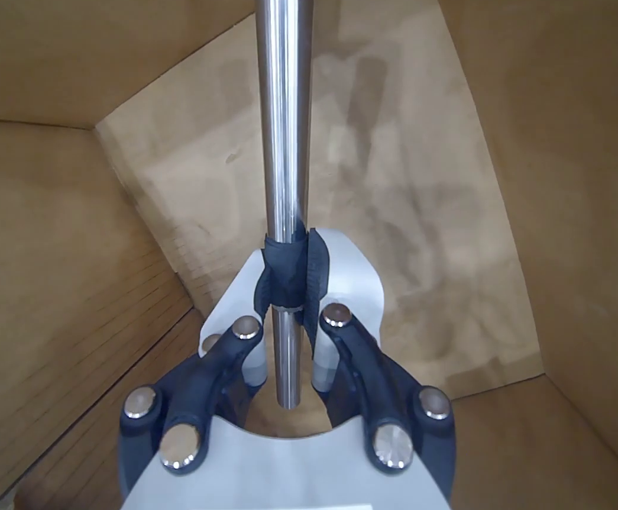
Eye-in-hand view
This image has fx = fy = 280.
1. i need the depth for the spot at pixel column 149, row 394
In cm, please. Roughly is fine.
About 7 centimeters.
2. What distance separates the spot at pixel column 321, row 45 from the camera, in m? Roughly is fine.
About 0.15 meters.
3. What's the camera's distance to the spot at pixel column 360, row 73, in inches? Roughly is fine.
About 6 inches.
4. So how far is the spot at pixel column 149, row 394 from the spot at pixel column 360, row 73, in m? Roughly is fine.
About 0.18 meters.
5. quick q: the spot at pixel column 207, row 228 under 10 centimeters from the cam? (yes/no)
No.
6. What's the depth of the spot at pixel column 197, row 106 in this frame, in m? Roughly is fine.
About 0.17 meters.
